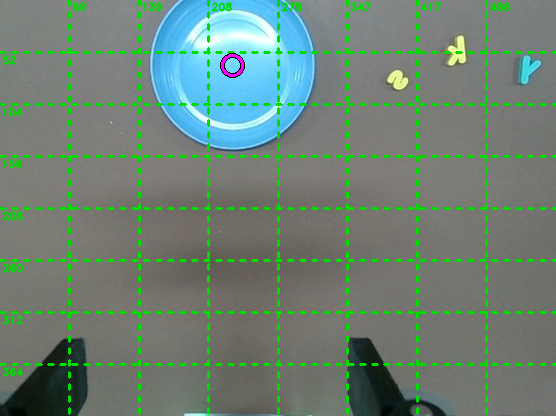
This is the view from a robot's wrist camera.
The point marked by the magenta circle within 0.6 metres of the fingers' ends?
yes
